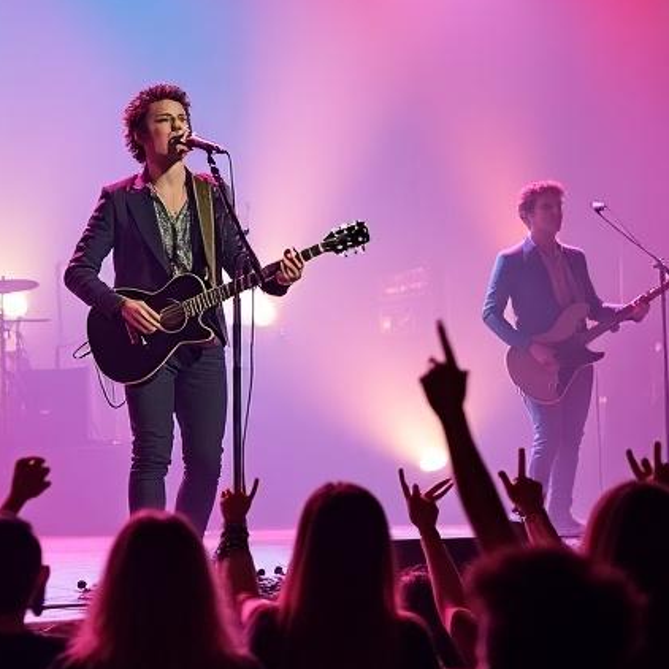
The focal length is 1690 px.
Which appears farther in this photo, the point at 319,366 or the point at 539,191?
the point at 319,366

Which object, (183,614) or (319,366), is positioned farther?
(319,366)

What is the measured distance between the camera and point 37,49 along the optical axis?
1451 cm

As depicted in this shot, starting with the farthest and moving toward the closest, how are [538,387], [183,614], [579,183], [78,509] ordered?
[579,183]
[78,509]
[538,387]
[183,614]

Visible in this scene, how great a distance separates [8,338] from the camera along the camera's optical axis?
14.3 metres

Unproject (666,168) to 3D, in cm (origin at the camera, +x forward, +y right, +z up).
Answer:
(1385, 266, 133)

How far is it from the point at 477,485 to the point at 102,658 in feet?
2.57

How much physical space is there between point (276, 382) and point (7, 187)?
3257 mm

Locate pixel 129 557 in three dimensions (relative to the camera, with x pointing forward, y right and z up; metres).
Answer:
(2.86, -0.35, -0.38)

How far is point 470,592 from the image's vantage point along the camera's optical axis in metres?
2.26

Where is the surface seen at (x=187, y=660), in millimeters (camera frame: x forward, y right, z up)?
(2726, -238, -530)

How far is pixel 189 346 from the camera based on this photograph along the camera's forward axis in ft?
22.2

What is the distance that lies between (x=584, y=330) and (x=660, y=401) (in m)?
3.64

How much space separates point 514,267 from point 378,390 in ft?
15.6

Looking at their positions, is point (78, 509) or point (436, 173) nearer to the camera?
point (78, 509)

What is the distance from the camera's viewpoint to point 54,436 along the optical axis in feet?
39.7

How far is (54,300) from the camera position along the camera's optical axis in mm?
15062

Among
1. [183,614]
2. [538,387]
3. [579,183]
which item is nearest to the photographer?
[183,614]

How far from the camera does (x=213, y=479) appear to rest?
22.6 ft

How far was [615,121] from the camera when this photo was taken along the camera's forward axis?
1397 cm

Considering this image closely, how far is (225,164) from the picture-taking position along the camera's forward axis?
1497cm

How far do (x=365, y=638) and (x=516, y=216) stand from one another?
11781mm

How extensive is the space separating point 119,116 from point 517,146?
3.71 m
